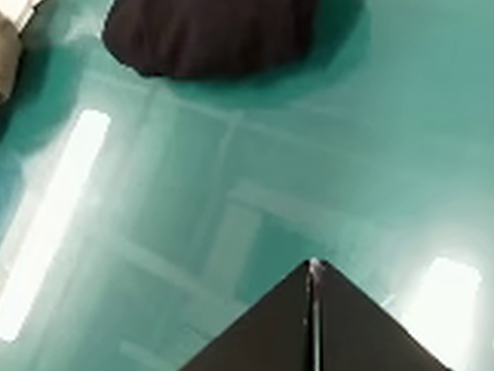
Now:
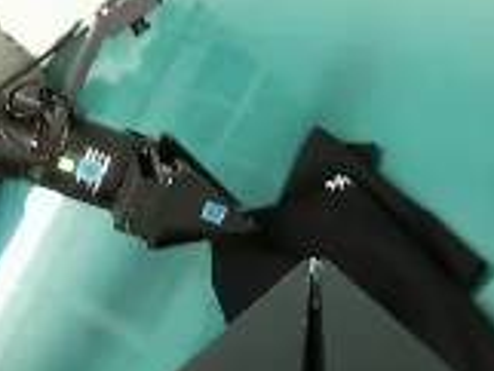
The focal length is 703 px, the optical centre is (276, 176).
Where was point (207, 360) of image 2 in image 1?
on the gripper
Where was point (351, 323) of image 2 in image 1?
on the gripper
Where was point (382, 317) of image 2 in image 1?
on the gripper
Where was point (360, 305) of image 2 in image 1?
on the gripper
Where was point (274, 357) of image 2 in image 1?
on the gripper
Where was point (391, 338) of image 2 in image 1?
on the gripper
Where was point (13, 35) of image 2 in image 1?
out of view
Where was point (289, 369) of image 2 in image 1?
on the gripper
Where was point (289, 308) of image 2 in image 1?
on the gripper
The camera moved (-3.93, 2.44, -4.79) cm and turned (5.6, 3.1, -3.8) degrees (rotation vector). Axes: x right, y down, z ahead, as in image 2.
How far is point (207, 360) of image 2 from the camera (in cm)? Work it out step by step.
Match in image 1: it moves with the camera, so can't triangulate
Depth by eye ~ 11.3 cm
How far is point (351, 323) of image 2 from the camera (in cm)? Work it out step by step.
Match in image 1: it moves with the camera, so can't triangulate
Depth by eye ~ 12.8 cm
